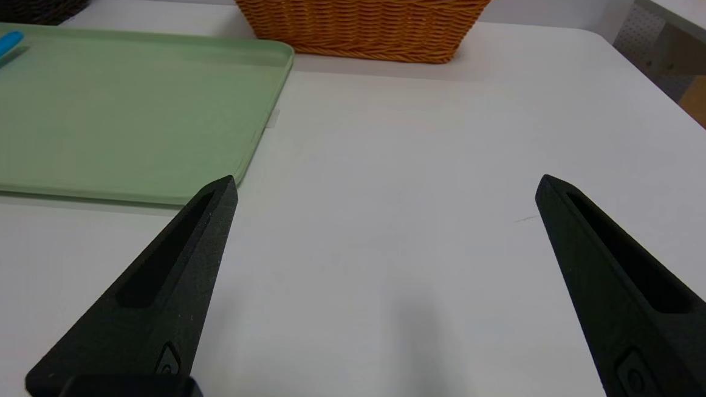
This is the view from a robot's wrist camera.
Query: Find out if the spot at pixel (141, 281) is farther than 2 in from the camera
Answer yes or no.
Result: Yes.
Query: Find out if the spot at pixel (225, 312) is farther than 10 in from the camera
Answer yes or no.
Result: No.
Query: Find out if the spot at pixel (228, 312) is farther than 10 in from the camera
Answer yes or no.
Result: No.
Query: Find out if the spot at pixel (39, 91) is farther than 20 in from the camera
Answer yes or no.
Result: No.
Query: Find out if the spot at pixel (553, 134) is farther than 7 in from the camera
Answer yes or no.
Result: Yes.
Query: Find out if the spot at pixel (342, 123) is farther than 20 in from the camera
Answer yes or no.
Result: No.
